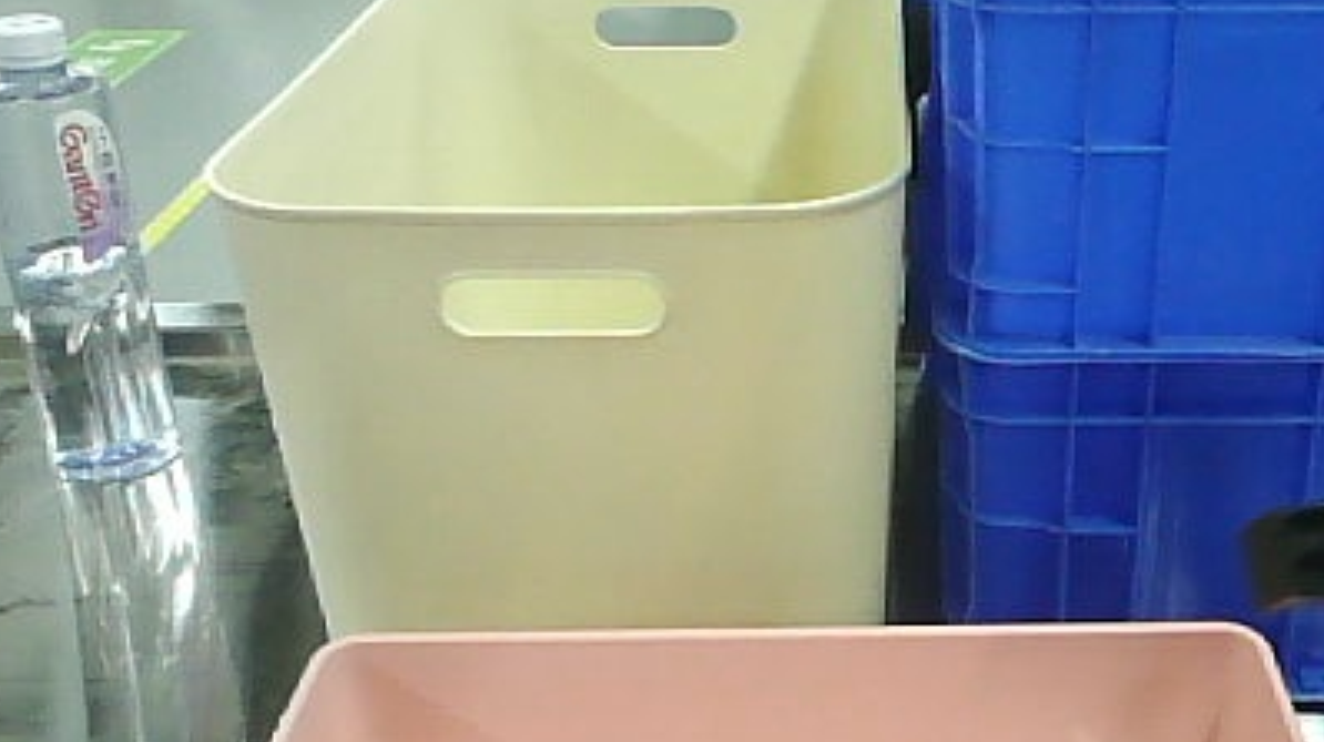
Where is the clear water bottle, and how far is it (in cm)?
(58, 161), 78.4 cm
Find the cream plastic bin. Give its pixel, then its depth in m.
(577, 297), 0.948 m
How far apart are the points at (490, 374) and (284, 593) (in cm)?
25.4
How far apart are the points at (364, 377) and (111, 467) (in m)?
0.344
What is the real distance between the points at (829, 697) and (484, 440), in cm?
15.7
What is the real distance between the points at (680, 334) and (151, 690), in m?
0.311
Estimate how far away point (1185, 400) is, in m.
0.623
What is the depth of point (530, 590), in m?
0.628
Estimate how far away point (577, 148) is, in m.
0.910
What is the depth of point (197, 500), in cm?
84.0
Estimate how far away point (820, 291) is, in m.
0.576
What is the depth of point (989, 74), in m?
0.571
